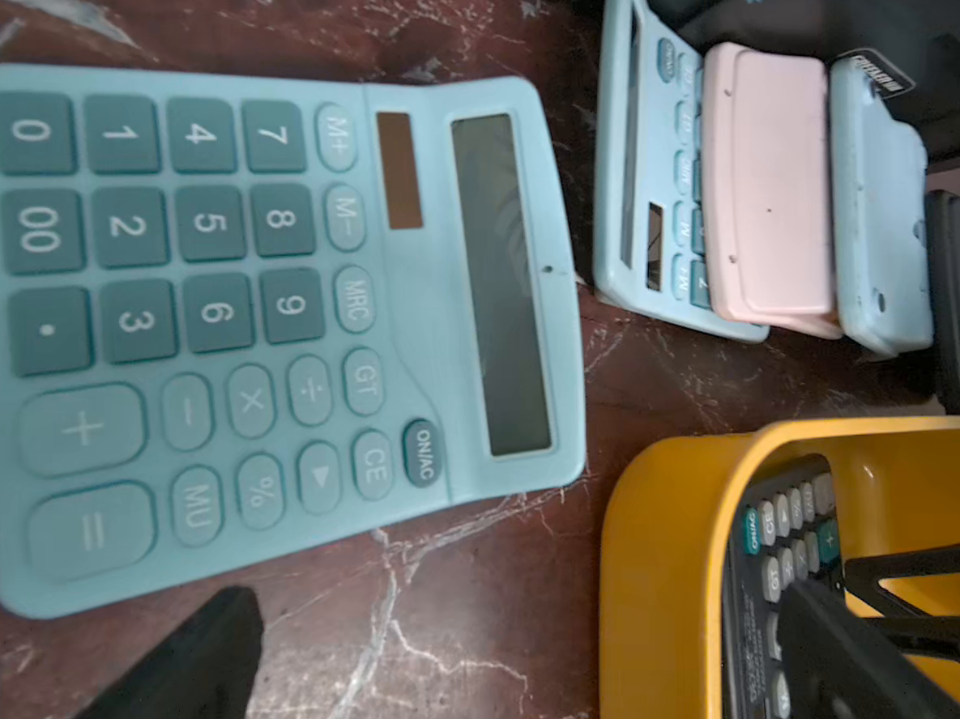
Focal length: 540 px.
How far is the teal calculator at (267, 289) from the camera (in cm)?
13.6
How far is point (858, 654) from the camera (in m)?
0.07
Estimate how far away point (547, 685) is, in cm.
20.0
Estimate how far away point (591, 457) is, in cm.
22.2
